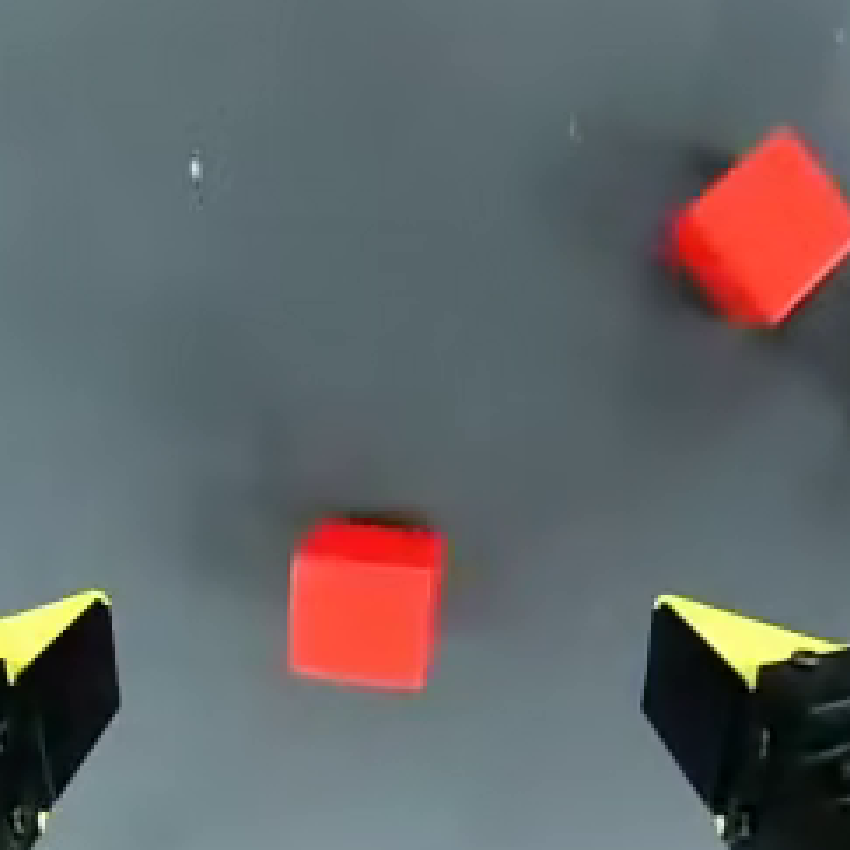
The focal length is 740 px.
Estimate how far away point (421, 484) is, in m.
0.178
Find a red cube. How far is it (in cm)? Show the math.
Pixel: (362, 582)
Endpoints: (292, 598), (435, 610)
Apparent size = √((435 - 292)² + (610 - 598)²) = 144 px
True size ≈ 3.1 cm
Distance = focal length × true size / apparent size = 740 × 3.1 / 144 = 15.9 cm
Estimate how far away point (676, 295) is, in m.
0.167
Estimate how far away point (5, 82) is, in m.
0.196
